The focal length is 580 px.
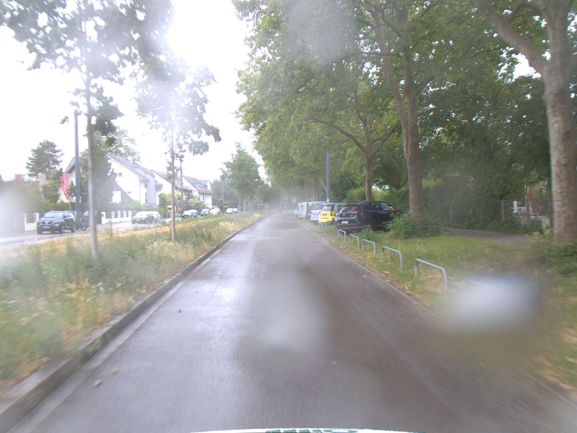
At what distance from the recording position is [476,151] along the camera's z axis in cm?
2503

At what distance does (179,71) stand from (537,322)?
1291cm

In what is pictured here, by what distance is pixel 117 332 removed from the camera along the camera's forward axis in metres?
6.77

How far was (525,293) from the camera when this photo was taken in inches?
313

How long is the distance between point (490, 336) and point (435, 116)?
90.0ft

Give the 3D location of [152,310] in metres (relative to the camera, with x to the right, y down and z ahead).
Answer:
(-1.95, 1.27, 8.32)

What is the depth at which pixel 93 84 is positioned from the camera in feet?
31.5

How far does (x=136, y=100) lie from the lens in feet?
54.8

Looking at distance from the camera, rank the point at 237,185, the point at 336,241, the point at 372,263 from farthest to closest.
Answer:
the point at 237,185
the point at 336,241
the point at 372,263

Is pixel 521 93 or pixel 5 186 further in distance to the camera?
pixel 5 186

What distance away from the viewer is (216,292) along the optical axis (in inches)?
390

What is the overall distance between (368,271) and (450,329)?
6.07 m

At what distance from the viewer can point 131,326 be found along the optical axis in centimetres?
761

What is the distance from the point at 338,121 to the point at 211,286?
27659 mm

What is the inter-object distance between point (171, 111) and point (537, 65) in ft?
32.6

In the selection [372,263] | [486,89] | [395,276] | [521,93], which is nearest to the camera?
[395,276]

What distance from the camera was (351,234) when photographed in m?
25.1

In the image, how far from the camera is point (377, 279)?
1177 centimetres

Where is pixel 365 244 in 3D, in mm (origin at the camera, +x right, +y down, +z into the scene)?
(2424, 839, 18362)

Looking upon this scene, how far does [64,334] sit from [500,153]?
81.5 ft

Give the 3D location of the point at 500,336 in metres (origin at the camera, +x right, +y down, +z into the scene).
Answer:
(2.37, 1.28, 6.54)

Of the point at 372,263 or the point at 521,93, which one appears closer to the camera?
the point at 372,263

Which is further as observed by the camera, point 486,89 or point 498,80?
point 486,89
